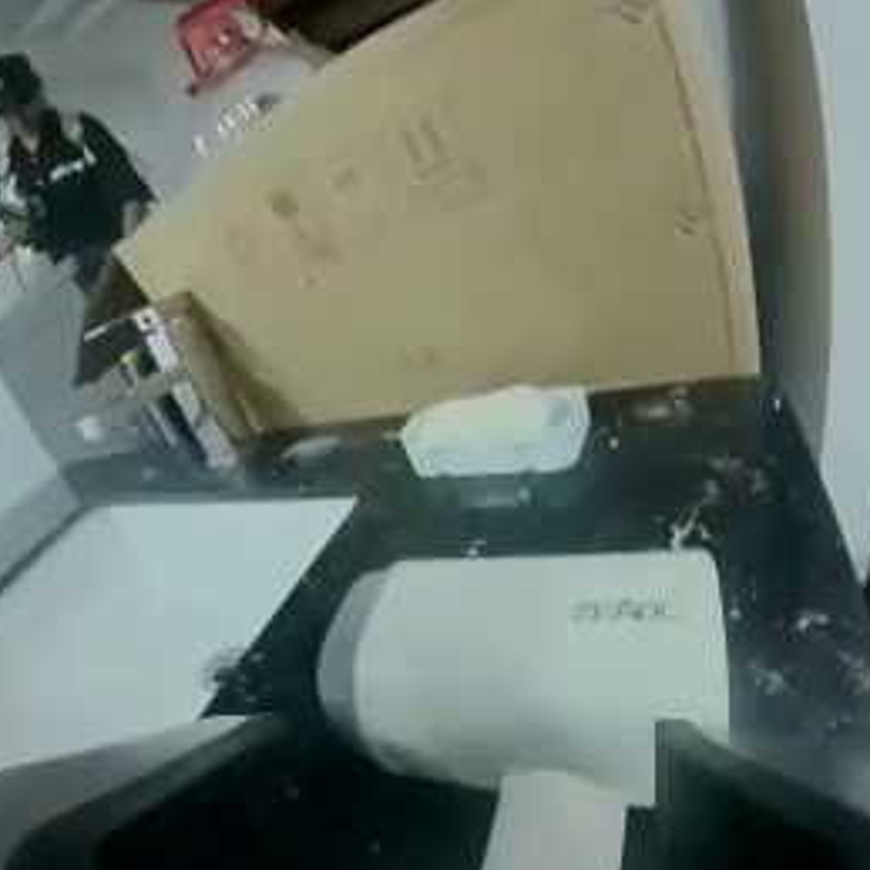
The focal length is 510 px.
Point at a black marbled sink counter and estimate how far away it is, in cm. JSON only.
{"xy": [764, 512], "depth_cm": 22.9}
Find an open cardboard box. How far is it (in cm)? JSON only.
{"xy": [465, 226], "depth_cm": 32.2}
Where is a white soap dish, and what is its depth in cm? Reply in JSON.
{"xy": [492, 428], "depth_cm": 32.9}
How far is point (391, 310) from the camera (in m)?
0.39
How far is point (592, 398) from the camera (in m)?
0.38
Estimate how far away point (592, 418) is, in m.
0.35
